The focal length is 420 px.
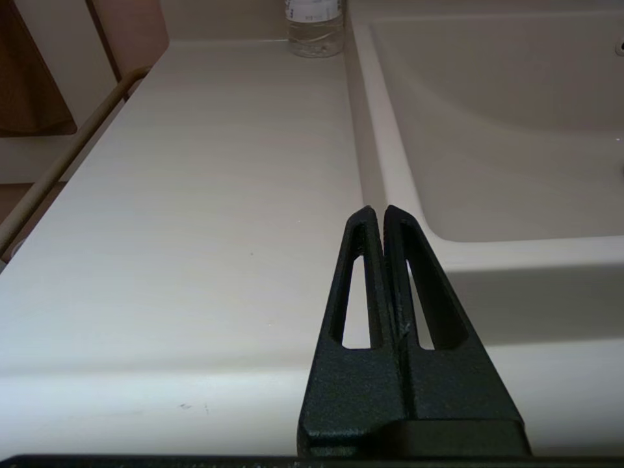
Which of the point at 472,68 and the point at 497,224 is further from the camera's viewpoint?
the point at 472,68

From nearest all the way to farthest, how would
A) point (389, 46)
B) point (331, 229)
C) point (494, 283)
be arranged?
point (494, 283) → point (331, 229) → point (389, 46)

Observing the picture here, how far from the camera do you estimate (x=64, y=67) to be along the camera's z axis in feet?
1.90

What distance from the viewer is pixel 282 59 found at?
1.622 ft

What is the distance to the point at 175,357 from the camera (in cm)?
20.8

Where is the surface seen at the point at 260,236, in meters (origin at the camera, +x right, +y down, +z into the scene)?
(-0.032, 0.002, 0.272)

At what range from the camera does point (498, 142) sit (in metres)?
0.43

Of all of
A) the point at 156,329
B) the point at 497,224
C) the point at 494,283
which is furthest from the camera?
the point at 497,224

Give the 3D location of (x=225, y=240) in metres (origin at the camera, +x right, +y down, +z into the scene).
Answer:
(-0.054, 0.004, 0.270)

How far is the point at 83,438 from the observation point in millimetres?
181

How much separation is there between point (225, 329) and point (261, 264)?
0.157 ft

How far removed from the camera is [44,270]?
258mm

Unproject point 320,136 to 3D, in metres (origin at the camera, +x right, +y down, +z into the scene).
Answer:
(0.008, -0.083, 0.362)

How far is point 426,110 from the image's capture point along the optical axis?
17.10 inches

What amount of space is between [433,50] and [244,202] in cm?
26.7

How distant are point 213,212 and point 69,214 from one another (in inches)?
3.83

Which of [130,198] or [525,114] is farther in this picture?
[525,114]

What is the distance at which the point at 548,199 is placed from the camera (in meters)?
0.36

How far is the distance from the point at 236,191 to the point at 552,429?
237mm

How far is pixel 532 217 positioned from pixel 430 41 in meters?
0.21

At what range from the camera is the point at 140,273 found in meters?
0.25

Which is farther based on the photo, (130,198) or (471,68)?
(471,68)

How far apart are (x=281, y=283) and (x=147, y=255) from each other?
0.284ft
